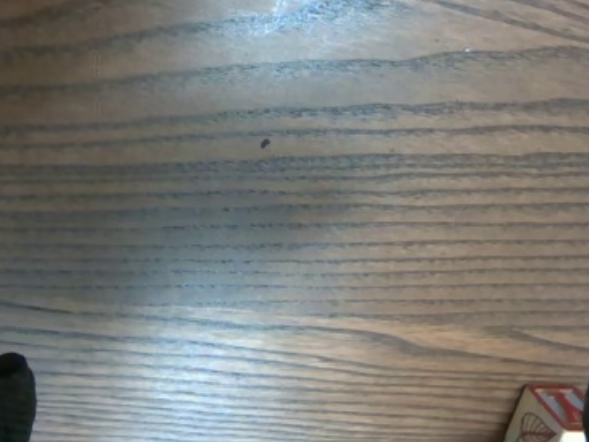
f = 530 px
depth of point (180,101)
16.6 centimetres
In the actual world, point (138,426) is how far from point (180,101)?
13.1 centimetres
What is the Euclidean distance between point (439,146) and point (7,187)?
14.7 centimetres
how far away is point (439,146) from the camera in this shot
19.1 centimetres
